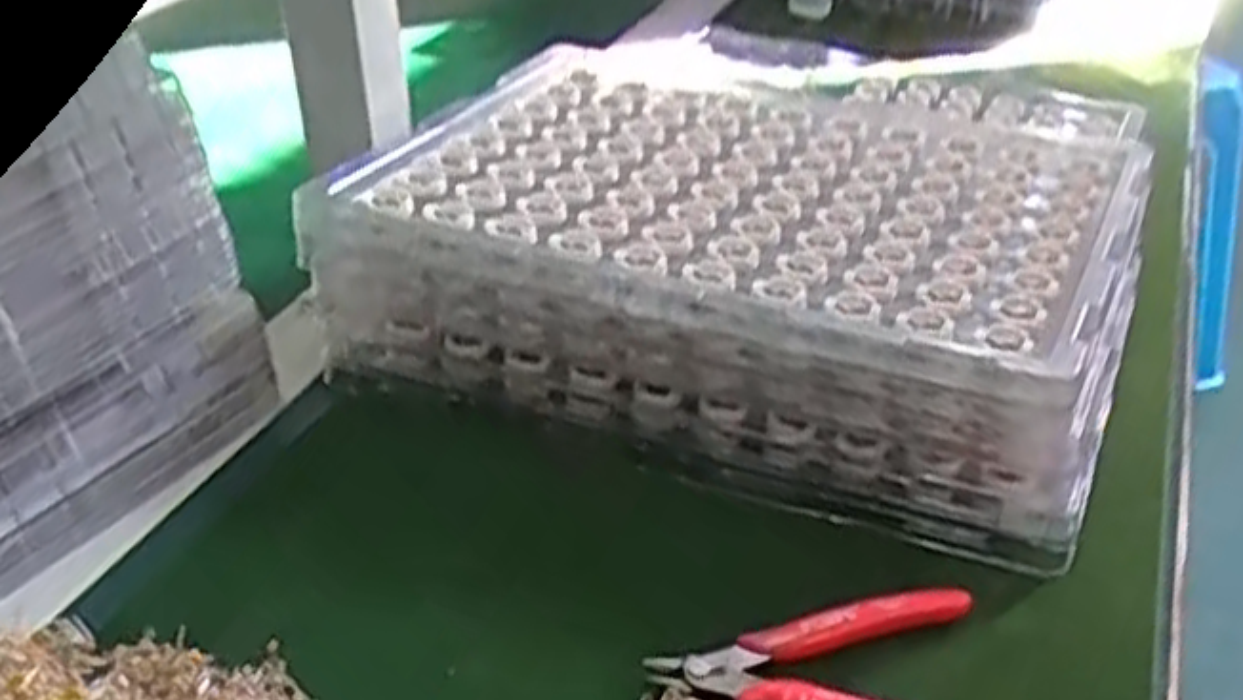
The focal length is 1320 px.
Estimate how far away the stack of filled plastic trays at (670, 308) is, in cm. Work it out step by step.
Edges: (298, 188), (1112, 412)
Physical span ≈ 41.5 cm
Span in the image = √((1112 - 298)² + (412 - 188)²) = 844 px
Depth = focal length · physical span / span in the image = 1320 · 41.5 / 844 = 64.9 cm
